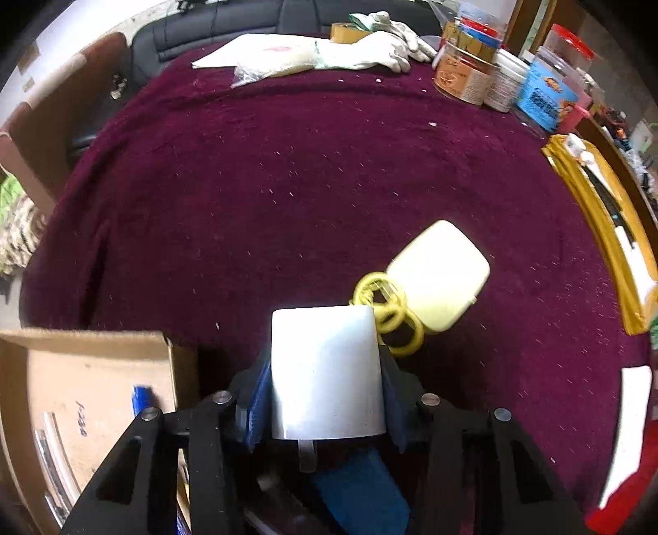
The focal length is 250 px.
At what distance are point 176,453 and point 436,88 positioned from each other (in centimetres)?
44.4

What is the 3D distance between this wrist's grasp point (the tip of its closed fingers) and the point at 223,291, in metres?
0.066

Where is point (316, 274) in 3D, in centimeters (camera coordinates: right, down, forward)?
(-0.5, -0.5, 14.5)

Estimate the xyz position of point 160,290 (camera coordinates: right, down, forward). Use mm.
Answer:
(-103, 4, 134)

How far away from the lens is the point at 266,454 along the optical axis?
10.3cm

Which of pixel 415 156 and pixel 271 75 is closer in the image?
pixel 415 156

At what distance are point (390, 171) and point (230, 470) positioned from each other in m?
0.205

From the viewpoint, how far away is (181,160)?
0.175 meters

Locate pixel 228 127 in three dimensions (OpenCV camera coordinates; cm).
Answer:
(-9.1, -14.7, 19.3)

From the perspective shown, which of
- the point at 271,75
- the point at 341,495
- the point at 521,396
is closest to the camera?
the point at 341,495

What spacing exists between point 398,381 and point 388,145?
0.194 metres

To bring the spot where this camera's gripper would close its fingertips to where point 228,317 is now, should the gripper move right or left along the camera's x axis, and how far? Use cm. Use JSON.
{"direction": "left", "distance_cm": 5.4}

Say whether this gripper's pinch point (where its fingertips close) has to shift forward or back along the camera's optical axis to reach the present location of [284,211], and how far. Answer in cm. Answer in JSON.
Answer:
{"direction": "forward", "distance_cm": 2.9}

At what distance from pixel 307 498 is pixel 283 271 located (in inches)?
4.95

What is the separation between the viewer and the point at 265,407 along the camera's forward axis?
0.084 metres

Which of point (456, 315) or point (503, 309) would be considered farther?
point (503, 309)

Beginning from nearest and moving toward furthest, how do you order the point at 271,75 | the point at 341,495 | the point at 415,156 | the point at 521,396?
the point at 341,495 → the point at 521,396 → the point at 415,156 → the point at 271,75

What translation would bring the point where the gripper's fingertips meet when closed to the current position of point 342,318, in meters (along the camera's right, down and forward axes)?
(0.007, -0.020, -0.024)

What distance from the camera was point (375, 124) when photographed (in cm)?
20.5

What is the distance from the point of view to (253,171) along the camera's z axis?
6.76 inches

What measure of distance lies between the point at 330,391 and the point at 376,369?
0.067 ft

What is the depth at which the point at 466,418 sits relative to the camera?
0.067 m

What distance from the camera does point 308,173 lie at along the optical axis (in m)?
0.174

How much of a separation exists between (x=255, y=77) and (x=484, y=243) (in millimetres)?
316

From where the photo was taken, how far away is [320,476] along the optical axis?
91mm

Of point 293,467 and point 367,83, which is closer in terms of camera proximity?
point 293,467

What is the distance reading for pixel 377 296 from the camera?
133 millimetres
